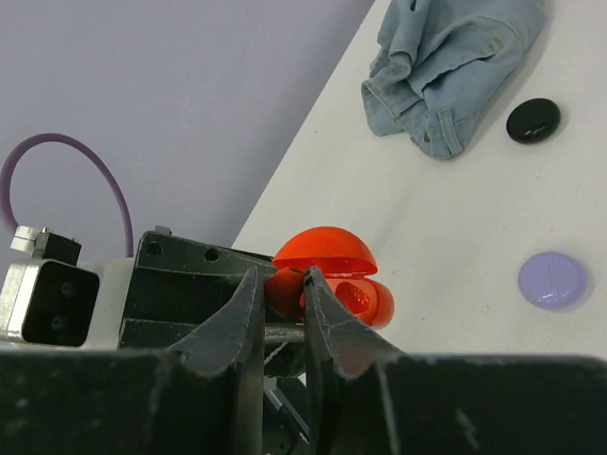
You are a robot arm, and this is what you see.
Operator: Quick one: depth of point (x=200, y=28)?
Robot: Depth: 66.4 centimeters.
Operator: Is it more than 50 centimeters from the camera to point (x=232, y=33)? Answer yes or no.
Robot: Yes.
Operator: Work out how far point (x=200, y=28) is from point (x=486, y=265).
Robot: It's about 55.8 centimeters.
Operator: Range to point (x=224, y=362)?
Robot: 6.9 centimeters.
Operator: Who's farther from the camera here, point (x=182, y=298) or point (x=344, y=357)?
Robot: Probably point (x=182, y=298).
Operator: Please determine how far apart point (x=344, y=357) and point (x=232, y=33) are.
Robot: I'd say 72.3 centimeters.
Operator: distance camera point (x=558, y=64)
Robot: 44.4 centimeters from the camera.
